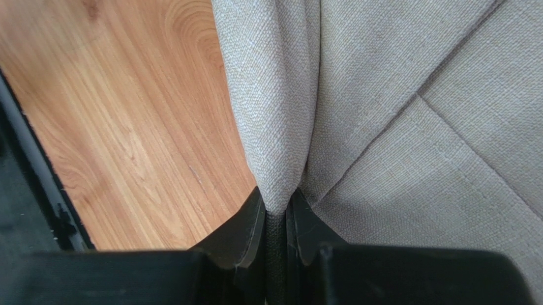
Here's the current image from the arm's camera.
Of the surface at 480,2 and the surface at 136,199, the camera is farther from the surface at 136,199.
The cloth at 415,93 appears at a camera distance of 0.122 m.
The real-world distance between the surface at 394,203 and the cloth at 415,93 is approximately 0.045 m.
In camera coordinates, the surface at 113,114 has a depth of 0.210 m.
